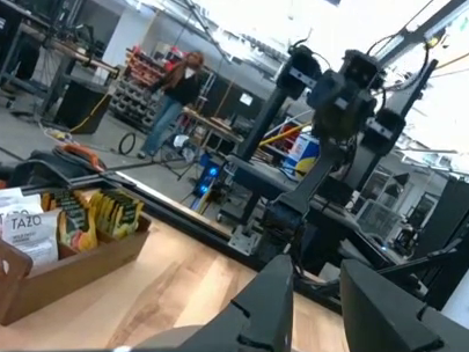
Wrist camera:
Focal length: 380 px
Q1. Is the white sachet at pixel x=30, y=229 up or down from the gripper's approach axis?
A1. Move down.

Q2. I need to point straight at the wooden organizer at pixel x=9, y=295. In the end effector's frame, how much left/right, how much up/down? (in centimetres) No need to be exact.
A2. Shift 26 cm left and 13 cm down.

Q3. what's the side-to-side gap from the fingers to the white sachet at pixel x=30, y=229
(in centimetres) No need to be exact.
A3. Looks like 26 cm left.

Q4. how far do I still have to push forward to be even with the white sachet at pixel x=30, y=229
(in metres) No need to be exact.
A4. About 0.24 m, forward only.

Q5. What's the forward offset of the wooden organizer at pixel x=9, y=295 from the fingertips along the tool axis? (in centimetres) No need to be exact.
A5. Around 19 cm forward.

